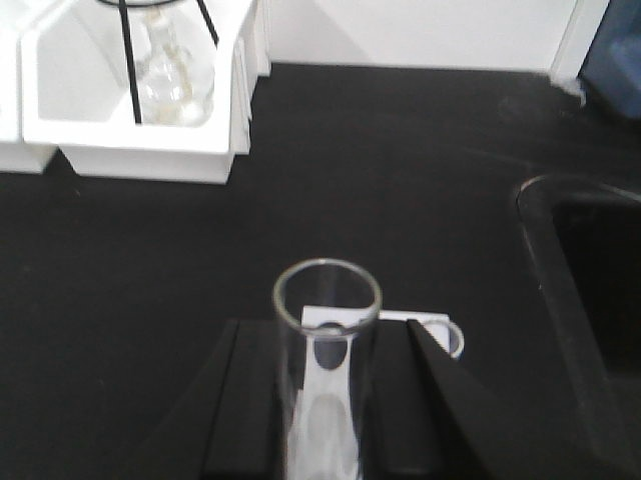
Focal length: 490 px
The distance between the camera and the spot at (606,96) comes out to forty-nine centimetres.
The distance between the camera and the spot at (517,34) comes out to fifty-three centimetres.
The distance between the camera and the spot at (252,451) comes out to seven centimetres.
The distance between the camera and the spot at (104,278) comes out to thirty-five centimetres.
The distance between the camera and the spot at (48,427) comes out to twenty-eight centimetres.
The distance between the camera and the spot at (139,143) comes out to thirty-seven centimetres.
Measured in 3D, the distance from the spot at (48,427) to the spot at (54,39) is twenty-nine centimetres.
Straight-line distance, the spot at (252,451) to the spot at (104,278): thirty-one centimetres.
